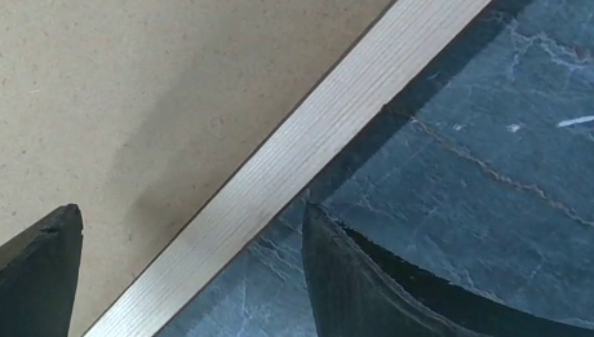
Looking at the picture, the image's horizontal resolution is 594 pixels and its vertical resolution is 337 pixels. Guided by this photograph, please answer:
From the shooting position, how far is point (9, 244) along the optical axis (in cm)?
10.6

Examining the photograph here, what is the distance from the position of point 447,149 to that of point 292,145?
44mm

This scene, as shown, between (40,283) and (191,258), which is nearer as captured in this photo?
(40,283)

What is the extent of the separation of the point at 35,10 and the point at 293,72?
0.09m

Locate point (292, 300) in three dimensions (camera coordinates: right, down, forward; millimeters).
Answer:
(-2, 39, 167)

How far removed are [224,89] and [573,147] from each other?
0.293 feet

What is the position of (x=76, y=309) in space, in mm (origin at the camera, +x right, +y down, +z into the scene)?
(-74, 48, 181)

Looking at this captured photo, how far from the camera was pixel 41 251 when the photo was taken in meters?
0.10

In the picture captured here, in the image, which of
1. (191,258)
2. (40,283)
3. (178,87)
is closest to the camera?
(40,283)

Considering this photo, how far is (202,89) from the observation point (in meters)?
0.16

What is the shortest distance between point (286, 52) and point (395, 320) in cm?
9.1

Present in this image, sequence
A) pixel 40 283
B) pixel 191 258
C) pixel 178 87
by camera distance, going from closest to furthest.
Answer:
pixel 40 283
pixel 191 258
pixel 178 87

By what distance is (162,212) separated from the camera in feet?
0.56

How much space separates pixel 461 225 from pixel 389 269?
2.31 inches

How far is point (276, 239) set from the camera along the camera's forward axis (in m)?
0.17

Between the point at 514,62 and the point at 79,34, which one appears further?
the point at 79,34

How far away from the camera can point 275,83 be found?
158mm

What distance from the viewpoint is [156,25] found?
16.3cm

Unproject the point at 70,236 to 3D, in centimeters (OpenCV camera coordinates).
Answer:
(-5.5, 1.7, 12.9)

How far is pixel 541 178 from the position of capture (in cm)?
14.9

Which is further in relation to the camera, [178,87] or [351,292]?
[178,87]

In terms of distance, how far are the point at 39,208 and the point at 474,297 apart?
144 mm

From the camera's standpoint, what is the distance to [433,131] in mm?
153
